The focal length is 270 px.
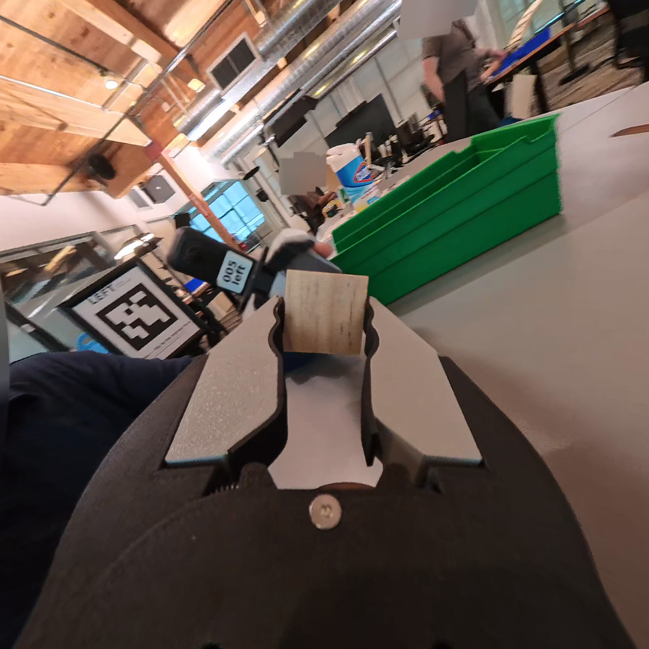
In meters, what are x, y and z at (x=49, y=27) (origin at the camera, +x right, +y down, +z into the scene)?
(-2.574, -2.783, 2.552)

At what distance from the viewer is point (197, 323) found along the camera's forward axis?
35.78 inches

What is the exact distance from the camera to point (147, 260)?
429.8cm

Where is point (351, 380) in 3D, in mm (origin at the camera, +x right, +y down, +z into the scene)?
(30, 62, 301)

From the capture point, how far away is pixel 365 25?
4.939 metres

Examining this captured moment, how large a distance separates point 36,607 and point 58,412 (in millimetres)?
423

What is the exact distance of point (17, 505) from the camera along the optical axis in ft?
0.896

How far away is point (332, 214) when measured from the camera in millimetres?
2249

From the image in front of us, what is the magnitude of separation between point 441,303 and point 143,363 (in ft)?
1.502

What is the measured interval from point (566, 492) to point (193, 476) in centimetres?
17.2

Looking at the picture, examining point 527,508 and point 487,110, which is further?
point 487,110

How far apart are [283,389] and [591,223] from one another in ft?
1.190

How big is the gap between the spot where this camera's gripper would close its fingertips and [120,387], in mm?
414

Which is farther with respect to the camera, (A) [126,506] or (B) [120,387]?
(B) [120,387]

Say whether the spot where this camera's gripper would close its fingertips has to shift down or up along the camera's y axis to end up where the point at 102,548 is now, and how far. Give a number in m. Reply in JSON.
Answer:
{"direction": "down", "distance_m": 0.054}

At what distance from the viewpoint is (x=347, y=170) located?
0.744 m

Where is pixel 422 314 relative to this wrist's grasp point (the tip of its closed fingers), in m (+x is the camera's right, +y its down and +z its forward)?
(0.115, 0.003, 0.168)

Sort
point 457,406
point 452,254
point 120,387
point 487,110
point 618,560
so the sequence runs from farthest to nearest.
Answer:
point 487,110, point 120,387, point 452,254, point 618,560, point 457,406

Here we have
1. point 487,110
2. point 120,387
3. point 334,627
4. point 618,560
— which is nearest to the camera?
point 334,627

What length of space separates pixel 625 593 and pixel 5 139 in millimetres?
5490

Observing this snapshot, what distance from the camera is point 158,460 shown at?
0.201ft

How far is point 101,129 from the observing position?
358.5 cm

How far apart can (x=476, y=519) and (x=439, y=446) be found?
0.017 m

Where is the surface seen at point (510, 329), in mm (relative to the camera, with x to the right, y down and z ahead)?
(157, 4, 230)

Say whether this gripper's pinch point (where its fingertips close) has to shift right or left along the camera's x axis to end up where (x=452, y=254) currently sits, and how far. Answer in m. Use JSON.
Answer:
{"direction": "right", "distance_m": 0.163}

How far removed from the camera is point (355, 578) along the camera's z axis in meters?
0.042

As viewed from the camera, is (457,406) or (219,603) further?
(457,406)
